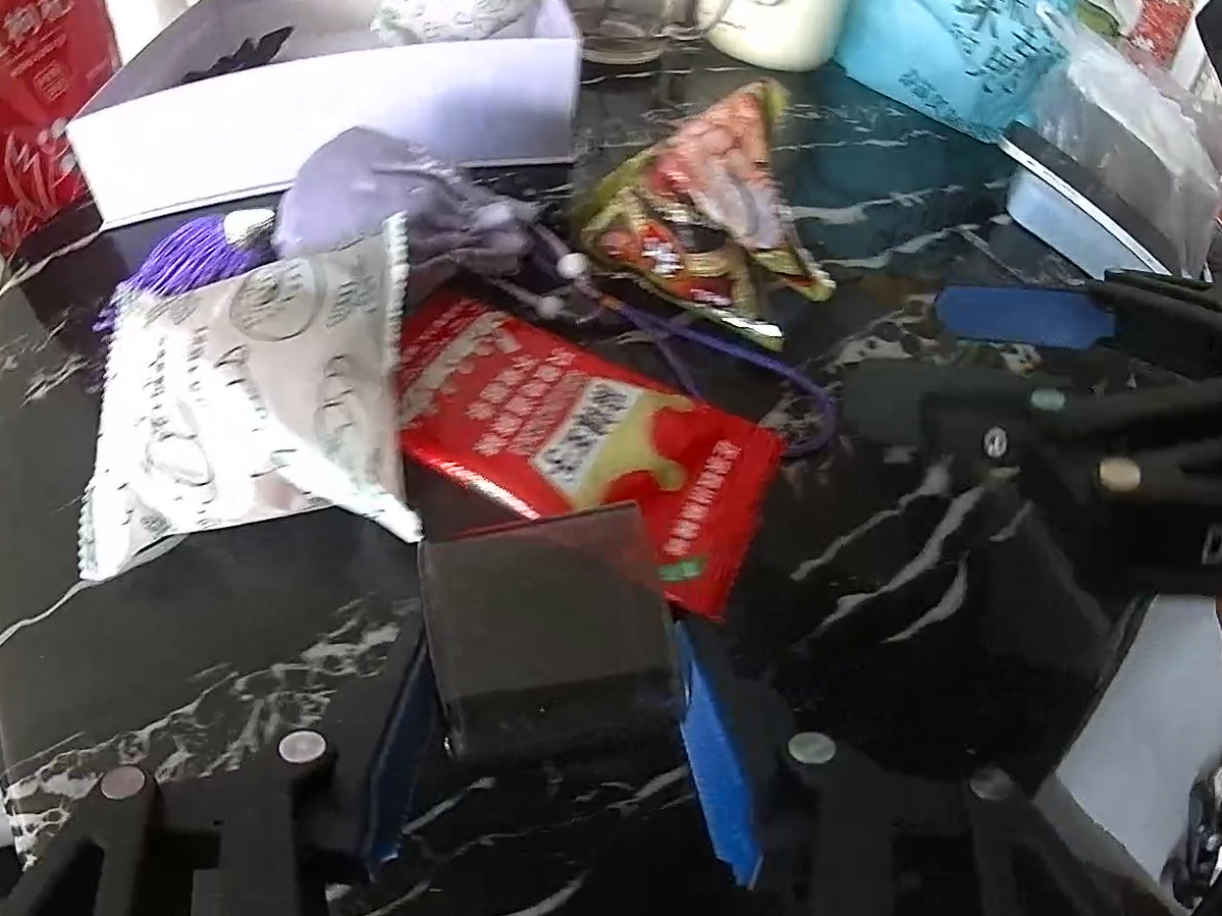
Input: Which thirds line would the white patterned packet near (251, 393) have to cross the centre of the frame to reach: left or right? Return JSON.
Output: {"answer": "right"}
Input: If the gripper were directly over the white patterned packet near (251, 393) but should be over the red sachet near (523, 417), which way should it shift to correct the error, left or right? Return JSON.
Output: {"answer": "right"}
